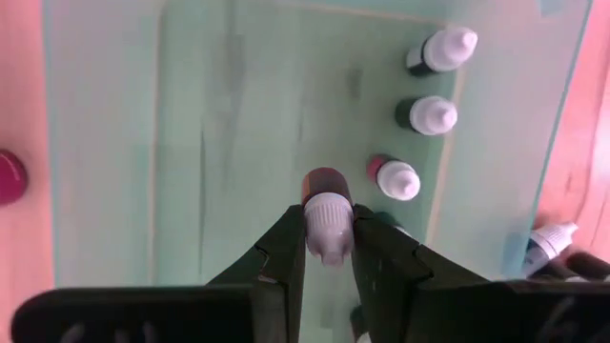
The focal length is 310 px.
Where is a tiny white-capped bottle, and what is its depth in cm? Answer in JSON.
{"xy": [441, 53], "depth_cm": 13.5}
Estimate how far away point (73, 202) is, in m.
0.183
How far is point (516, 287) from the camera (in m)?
0.038
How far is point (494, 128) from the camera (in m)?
0.179
